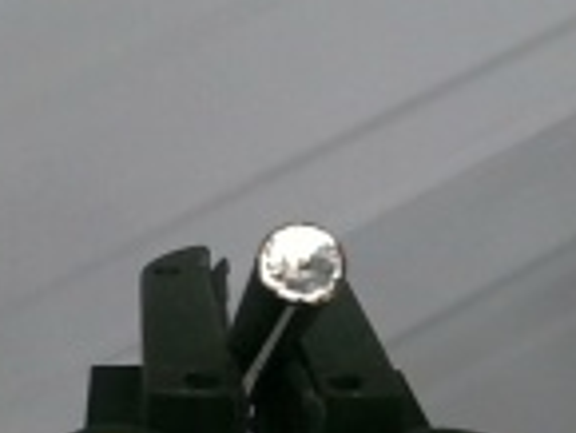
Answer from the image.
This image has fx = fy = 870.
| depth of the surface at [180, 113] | 7.9 in |
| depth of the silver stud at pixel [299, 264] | 3.3 in |
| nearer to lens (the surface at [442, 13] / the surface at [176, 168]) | The surface at [176, 168] |
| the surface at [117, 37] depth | 8.3 in |
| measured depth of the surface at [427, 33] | 8.7 in |
